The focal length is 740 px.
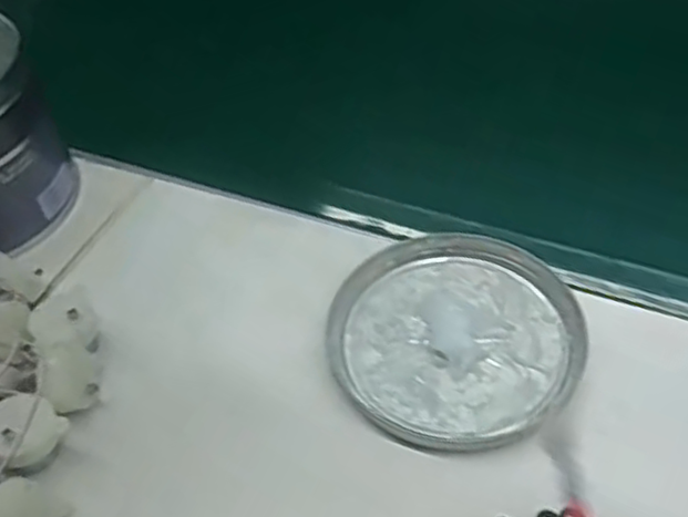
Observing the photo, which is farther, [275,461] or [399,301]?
[399,301]

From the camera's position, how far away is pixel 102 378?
0.38m

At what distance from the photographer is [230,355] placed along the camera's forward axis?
38.9cm

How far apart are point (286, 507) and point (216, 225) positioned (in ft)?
0.63

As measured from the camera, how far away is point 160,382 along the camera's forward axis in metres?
0.38

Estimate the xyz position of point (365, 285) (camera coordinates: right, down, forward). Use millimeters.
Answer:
(12, 15, 417)

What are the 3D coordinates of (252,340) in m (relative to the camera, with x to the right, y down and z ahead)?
(-0.049, 0.043, 0.395)

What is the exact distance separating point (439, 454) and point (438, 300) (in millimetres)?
93

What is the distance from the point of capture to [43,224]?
1.517 feet

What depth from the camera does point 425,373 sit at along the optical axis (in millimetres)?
382

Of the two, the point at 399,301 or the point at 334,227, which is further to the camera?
the point at 334,227

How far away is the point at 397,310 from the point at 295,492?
0.12 m

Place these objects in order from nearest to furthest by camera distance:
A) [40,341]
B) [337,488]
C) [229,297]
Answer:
[337,488]
[40,341]
[229,297]

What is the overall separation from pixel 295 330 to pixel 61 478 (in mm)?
133

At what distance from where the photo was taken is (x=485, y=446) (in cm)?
34.9

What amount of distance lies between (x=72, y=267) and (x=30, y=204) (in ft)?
0.15

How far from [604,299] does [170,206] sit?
267mm

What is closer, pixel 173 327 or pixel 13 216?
pixel 173 327

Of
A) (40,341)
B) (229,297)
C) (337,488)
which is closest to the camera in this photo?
(337,488)

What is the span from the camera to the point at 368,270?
42.3 cm

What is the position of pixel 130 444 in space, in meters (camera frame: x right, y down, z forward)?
(-0.103, 0.090, 0.360)

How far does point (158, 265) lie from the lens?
0.43 m

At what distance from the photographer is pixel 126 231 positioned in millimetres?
463
